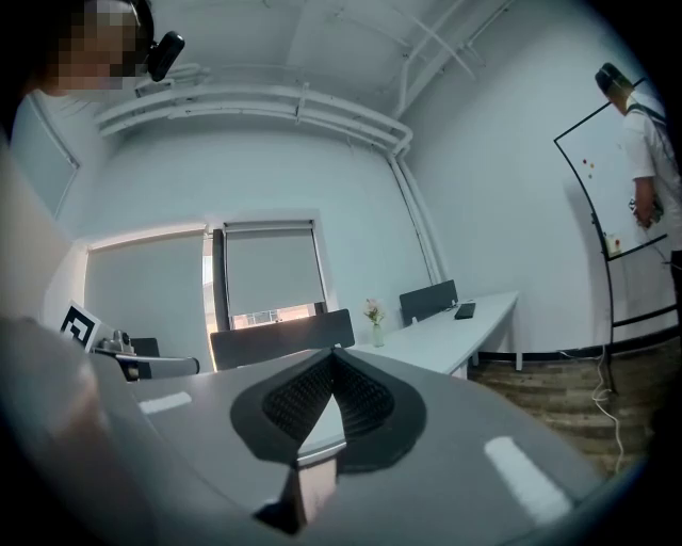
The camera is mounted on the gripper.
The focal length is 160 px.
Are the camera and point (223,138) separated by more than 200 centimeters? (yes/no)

no

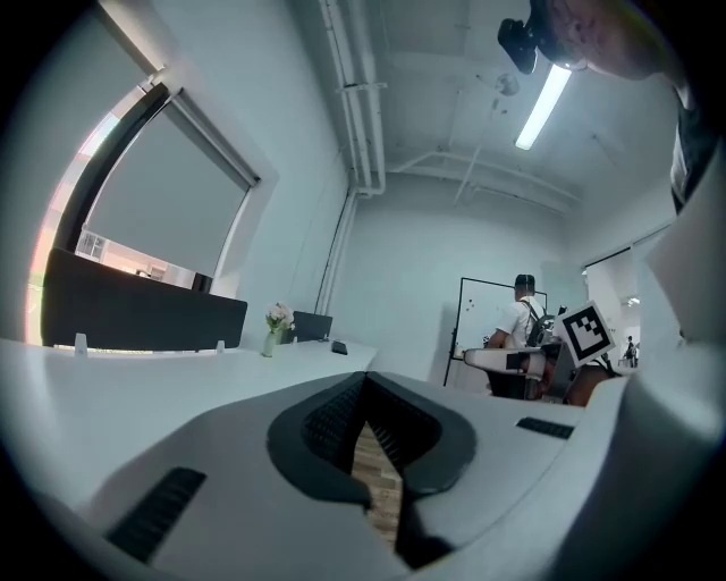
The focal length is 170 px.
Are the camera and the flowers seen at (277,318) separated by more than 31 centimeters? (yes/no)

yes

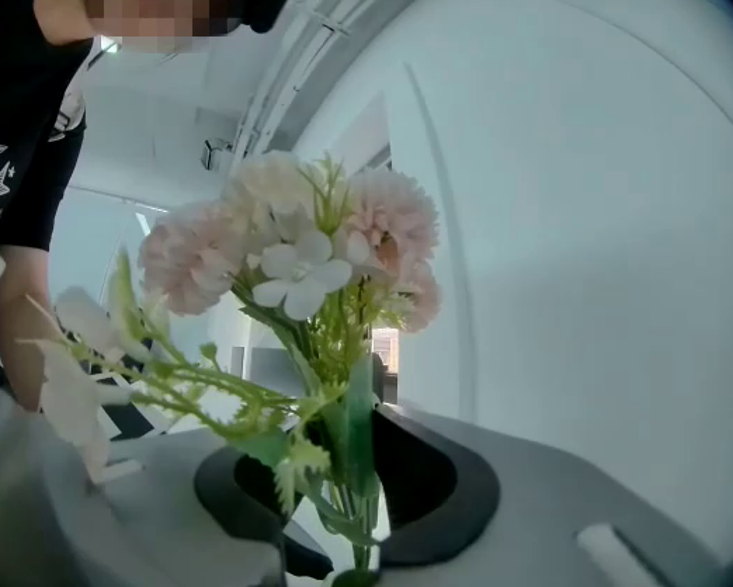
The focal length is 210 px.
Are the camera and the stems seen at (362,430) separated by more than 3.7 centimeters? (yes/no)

yes

